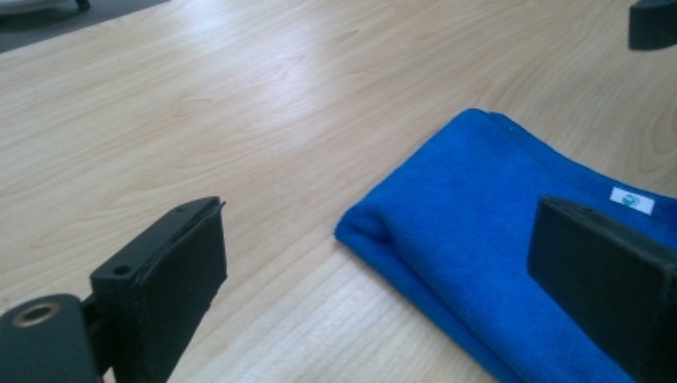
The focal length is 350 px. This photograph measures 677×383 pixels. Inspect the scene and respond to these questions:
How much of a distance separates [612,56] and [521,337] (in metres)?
0.333

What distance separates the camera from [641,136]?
0.891ft

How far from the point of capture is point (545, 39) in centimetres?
35.8

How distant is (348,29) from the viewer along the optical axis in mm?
361

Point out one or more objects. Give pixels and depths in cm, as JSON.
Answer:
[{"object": "small white label", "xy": [633, 200], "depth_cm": 21.1}]

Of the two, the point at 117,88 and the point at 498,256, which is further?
the point at 117,88

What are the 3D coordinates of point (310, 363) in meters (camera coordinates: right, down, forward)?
(-0.014, 0.084, 0.169)

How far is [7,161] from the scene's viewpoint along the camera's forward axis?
0.792ft

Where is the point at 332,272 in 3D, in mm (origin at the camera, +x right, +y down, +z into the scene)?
(-4, 46, 198)

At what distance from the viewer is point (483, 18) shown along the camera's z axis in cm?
38.2

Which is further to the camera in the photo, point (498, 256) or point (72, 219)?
point (72, 219)

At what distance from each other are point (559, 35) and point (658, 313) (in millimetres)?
397

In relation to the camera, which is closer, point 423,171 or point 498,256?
point 498,256

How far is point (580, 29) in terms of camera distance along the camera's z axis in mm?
372

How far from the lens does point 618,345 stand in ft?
0.229

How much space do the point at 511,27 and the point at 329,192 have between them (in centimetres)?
29.6

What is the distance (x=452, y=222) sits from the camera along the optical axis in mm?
187

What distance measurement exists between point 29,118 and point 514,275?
1.174ft
